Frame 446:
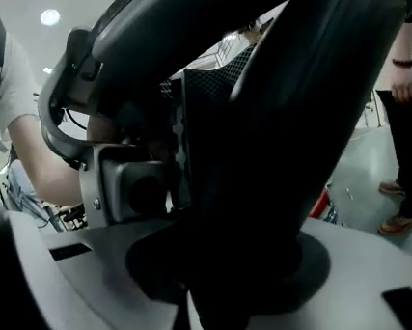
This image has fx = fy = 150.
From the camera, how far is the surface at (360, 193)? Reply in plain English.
The surface at (360, 193) sits about 0.752 metres away.

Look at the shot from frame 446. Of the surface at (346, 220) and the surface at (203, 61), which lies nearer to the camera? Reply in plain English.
It's the surface at (346, 220).

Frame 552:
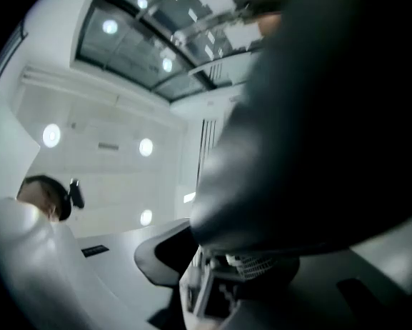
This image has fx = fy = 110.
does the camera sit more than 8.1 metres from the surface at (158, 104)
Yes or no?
No

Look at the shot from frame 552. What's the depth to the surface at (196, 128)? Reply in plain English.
The depth is 4.685 metres.

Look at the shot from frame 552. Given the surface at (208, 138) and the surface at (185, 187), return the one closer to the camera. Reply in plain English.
Should be the surface at (208, 138).

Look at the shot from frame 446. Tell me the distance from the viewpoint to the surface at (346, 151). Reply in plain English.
1.250 metres or so.

